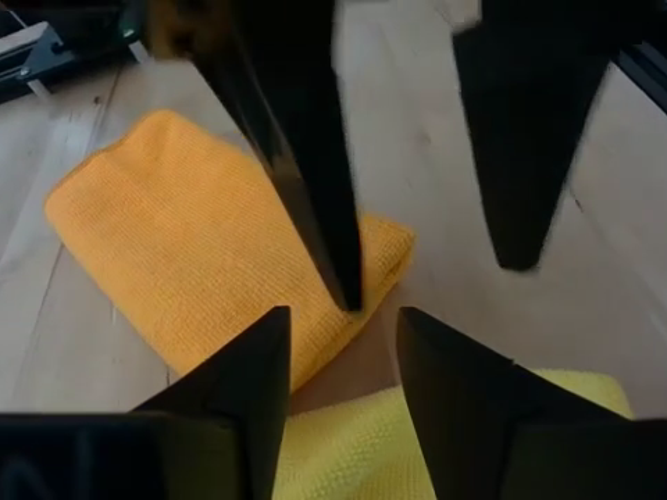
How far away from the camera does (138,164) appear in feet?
0.799

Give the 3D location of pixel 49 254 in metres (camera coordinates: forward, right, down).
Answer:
(0.266, -0.175, 0.003)

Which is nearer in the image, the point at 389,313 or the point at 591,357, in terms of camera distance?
the point at 591,357

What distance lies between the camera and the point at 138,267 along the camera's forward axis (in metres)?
0.200

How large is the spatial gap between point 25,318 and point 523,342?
249 millimetres

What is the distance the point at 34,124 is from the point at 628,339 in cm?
44.9

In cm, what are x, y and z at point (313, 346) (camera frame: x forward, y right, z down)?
(16.2, -0.7, 3.5)

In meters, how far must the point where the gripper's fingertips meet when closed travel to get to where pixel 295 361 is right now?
0.057

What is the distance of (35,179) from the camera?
1.061ft

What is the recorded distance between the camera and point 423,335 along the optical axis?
89mm

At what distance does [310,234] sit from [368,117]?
0.185 m

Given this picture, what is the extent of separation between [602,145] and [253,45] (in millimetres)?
194

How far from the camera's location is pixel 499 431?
6.3 cm

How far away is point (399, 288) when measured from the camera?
0.194 meters

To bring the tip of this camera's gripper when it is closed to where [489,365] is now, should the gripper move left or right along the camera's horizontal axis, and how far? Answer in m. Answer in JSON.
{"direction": "right", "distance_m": 0.021}

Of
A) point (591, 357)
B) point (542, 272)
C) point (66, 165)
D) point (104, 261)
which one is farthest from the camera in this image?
point (66, 165)

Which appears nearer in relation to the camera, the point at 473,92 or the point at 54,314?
the point at 473,92

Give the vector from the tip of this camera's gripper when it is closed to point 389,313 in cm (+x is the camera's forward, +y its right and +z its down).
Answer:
(7.8, 1.8, 0.6)

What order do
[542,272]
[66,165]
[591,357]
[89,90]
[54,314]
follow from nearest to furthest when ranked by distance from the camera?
1. [591,357]
2. [542,272]
3. [54,314]
4. [66,165]
5. [89,90]

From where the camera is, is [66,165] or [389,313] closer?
[389,313]

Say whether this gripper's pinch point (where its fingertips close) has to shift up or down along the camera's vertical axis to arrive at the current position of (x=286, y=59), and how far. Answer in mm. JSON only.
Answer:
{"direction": "up", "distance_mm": 56}

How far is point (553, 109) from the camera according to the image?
0.100 m

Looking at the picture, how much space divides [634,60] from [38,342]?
345 millimetres

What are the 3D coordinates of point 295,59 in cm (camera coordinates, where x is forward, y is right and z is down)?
(8.4, -0.7, -3.6)

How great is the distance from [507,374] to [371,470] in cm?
8.3

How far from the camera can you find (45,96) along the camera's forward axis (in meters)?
0.403

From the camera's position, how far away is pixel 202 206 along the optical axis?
21.4cm
